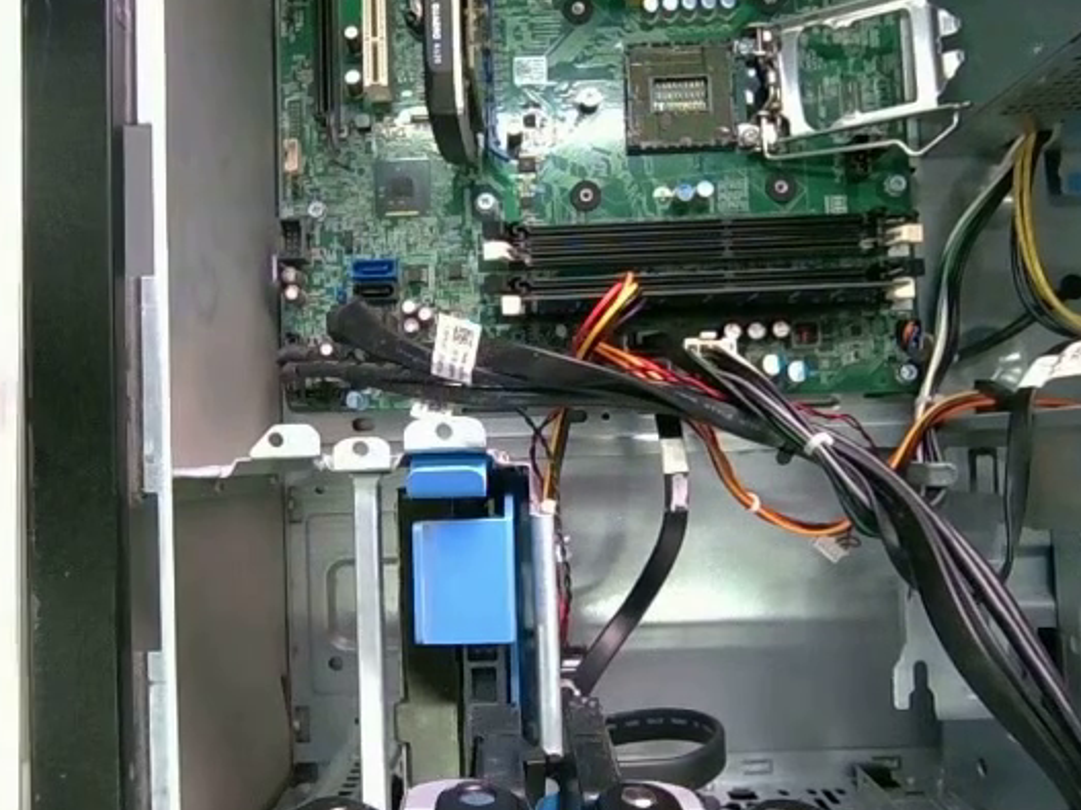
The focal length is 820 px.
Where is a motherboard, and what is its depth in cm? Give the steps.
Position in the image: (532, 111)
Edges: (279, 158), (909, 158)
Apparent span = 909 − 279 = 630 px
Real span ≈ 24.2 cm
Distance = focal length × real span ÷ apparent span = 820 × 24.2 ÷ 630 = 31.5 cm
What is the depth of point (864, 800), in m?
0.292
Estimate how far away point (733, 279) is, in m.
0.301
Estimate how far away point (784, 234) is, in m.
0.305
